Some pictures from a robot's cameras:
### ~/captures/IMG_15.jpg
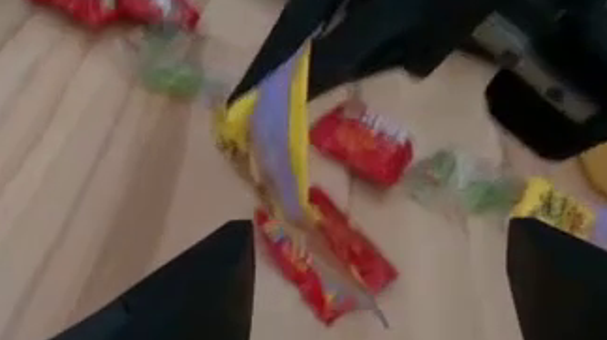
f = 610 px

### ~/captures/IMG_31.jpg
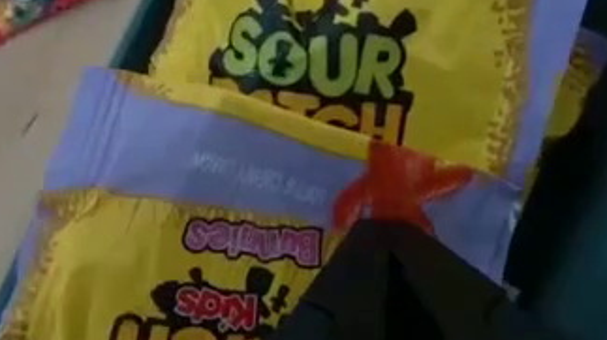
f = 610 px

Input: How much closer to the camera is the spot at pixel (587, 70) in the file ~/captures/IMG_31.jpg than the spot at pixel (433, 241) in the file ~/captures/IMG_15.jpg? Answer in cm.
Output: 30.6 centimetres
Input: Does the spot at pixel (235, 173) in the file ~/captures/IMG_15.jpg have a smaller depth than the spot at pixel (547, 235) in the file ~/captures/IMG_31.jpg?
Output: No
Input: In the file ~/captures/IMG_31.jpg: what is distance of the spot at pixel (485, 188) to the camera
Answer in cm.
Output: 10.2 centimetres
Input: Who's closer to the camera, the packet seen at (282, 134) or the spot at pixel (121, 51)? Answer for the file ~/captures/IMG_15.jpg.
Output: The packet seen at (282, 134)
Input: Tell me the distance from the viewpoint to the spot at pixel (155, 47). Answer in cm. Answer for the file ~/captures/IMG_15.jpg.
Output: 44.5 centimetres
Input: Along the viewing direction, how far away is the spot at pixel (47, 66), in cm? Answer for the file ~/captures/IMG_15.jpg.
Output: 41.2 centimetres
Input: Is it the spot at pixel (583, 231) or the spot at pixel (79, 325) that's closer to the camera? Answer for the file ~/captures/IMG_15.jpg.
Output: The spot at pixel (79, 325)
